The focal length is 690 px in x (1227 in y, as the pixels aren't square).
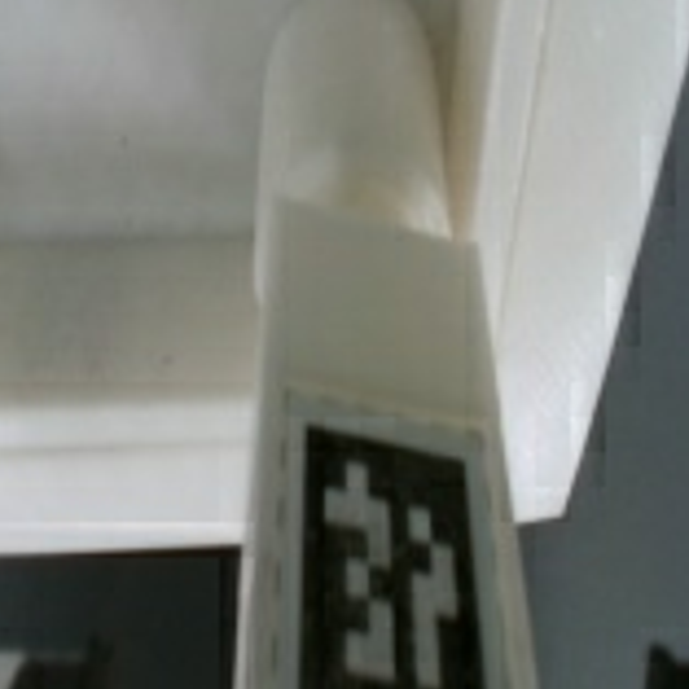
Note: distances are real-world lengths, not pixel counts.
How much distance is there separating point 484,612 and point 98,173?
0.316ft

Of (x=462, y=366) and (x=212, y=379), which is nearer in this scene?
(x=462, y=366)

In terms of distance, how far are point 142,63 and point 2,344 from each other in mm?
43

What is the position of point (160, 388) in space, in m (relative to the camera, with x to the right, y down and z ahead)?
(-0.036, 0.005, 0.134)

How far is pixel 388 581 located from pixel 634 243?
0.060 metres

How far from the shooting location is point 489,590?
80mm

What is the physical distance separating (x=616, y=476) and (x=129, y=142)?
142mm

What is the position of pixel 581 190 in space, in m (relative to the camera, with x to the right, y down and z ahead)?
(0.037, -0.014, 0.109)

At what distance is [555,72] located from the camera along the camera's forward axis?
0.099m

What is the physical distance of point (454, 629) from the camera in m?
0.078

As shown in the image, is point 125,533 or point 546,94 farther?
point 125,533

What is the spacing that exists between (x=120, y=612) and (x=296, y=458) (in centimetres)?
16.3

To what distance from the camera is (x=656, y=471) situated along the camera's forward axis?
0.653 ft

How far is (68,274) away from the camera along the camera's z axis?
0.144m

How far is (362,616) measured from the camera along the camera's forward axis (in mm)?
76

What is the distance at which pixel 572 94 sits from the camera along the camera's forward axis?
101 mm

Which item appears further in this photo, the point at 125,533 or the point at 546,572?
the point at 546,572

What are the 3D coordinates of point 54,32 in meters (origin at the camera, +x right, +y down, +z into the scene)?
(-0.053, -0.032, 0.125)

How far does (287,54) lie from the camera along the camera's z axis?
0.394 feet

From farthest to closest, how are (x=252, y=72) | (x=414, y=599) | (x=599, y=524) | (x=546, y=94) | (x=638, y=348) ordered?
1. (x=599, y=524)
2. (x=638, y=348)
3. (x=252, y=72)
4. (x=546, y=94)
5. (x=414, y=599)

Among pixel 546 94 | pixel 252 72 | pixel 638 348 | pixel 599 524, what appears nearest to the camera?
pixel 546 94

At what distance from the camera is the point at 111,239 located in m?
0.147
